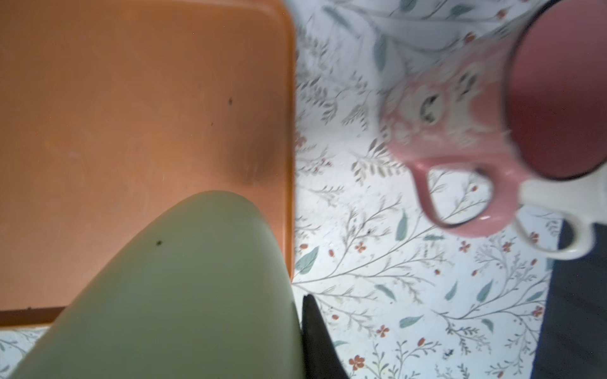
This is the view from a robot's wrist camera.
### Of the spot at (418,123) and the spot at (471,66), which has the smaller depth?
the spot at (471,66)

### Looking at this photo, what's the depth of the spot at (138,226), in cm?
19.5 centimeters

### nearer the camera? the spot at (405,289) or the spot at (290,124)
the spot at (290,124)

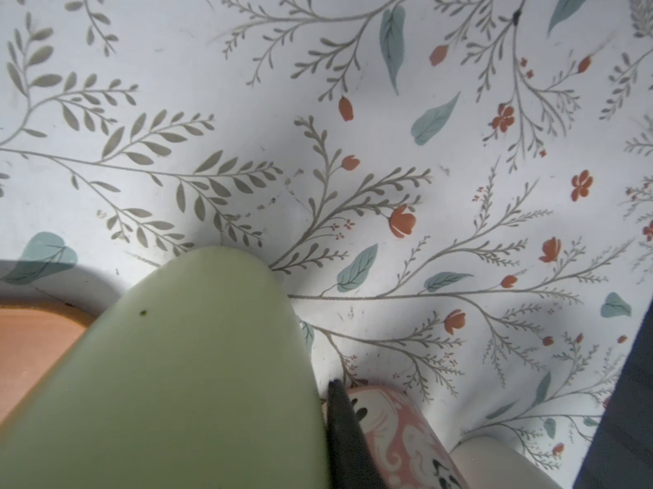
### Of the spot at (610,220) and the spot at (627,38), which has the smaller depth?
the spot at (627,38)

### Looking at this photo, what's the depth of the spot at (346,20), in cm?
12.1 centimeters

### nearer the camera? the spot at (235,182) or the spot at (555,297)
the spot at (235,182)

